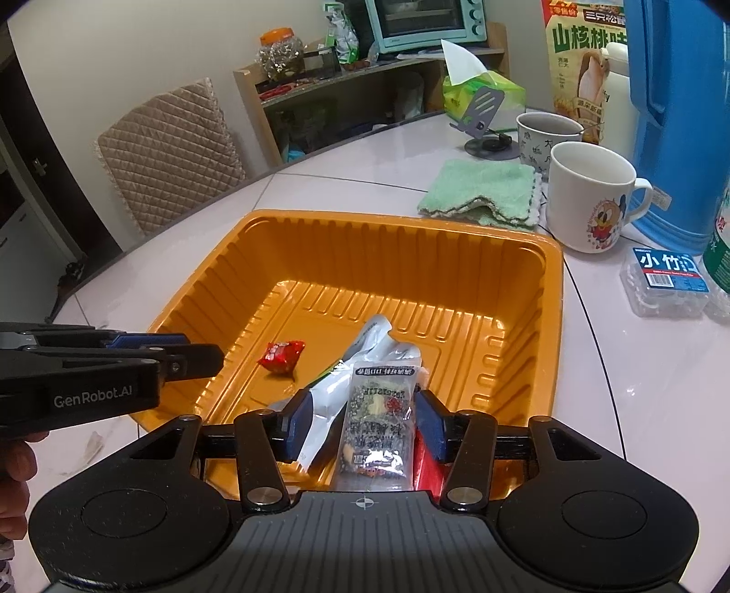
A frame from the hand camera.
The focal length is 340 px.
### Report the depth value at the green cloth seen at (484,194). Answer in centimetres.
~31.2 cm

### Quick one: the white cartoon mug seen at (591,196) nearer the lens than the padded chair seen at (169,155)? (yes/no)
Yes

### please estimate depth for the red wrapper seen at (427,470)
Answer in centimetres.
~15.8 cm

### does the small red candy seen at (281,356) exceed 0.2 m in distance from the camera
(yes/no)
Yes

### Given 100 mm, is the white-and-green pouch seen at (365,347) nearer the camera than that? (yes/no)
No

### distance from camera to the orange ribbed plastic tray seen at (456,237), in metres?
~0.224 m

